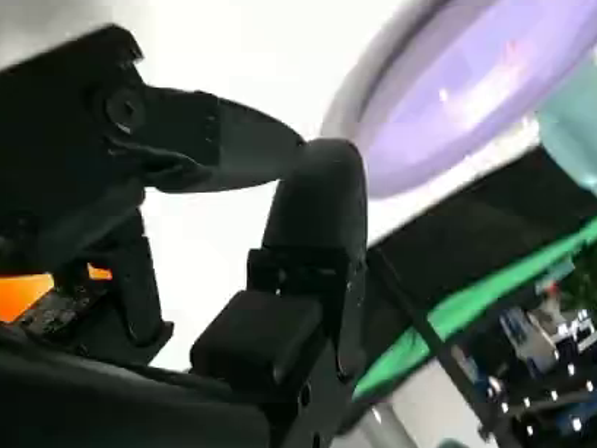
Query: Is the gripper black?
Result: Yes, the gripper is black.
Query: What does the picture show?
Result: A black robotic gripper is beside a rounded purple dish over a white surface.
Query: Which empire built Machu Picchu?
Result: Machu Picchu was built by the Inca Empire.
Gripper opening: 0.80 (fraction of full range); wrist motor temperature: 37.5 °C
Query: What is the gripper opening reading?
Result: 0.80 of full range
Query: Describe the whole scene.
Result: A black mechanical gripper reaches in from the left over a bright white surface, with its fingertips close to a shiny purple dish. A teal object is at the right edge, and something orange shows at the lower left. Beyond the surface are a black band, a green strip and a blurry, cluttered background.
Query: i need the depth for the point at (168, 63)
(in inches) Return JSON.
Result: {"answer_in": 7.7}
